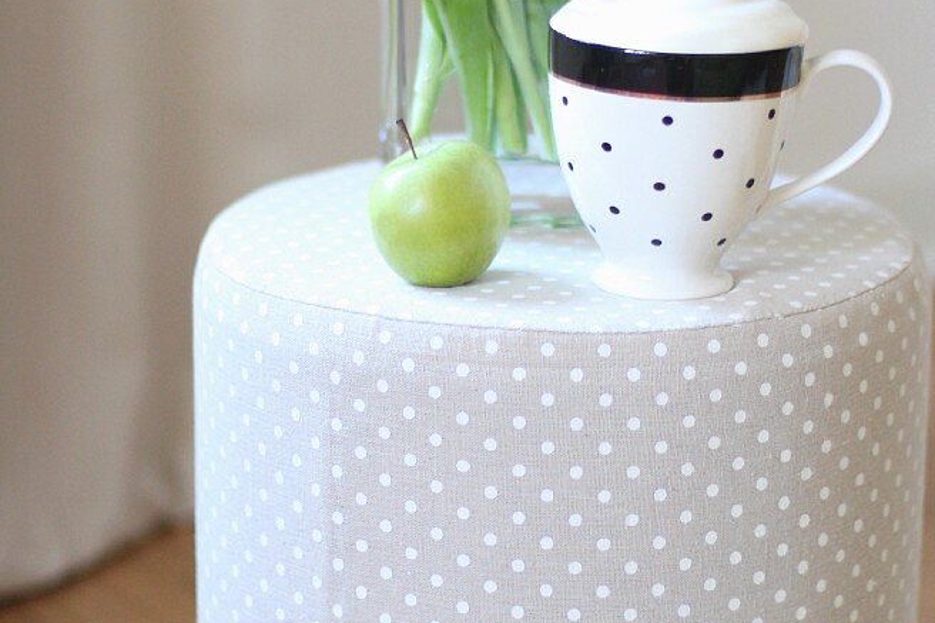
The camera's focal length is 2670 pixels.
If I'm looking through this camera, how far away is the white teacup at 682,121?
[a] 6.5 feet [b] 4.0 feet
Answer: [b] 4.0 feet
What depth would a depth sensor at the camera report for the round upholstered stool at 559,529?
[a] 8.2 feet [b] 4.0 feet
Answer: [b] 4.0 feet
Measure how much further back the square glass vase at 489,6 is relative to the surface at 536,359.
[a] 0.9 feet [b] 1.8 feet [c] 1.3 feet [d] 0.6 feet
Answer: [d] 0.6 feet
